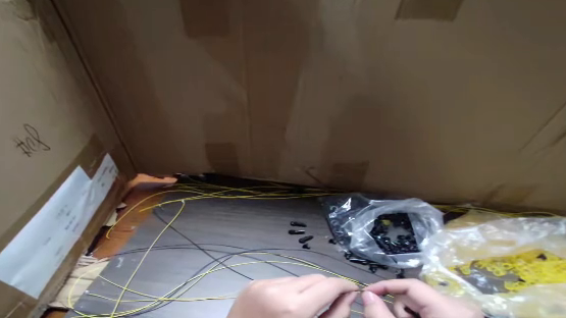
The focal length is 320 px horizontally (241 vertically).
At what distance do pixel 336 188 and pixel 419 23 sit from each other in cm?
29.6

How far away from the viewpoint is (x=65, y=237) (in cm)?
37.2

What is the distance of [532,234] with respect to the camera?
0.41 metres

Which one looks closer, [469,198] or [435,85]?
[435,85]

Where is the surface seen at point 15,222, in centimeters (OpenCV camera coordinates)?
(-27.7, 8.3, 30.5)

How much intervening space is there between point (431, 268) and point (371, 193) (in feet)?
0.68

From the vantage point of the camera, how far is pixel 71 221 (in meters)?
0.39

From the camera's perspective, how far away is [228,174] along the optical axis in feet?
1.97

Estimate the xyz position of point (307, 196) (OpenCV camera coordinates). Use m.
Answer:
(0.041, 0.085, 0.556)

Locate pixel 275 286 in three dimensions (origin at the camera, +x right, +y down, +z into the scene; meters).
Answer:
(-0.005, 0.135, 0.236)

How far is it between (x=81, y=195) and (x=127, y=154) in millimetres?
169

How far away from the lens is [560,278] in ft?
1.29

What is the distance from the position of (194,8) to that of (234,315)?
433mm

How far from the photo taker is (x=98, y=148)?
48.9 centimetres

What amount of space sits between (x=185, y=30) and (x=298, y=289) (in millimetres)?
406

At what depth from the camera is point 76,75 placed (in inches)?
17.83

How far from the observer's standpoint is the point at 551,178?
48.2 cm

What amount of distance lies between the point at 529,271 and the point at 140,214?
1.873 ft

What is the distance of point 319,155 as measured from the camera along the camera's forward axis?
0.54 meters
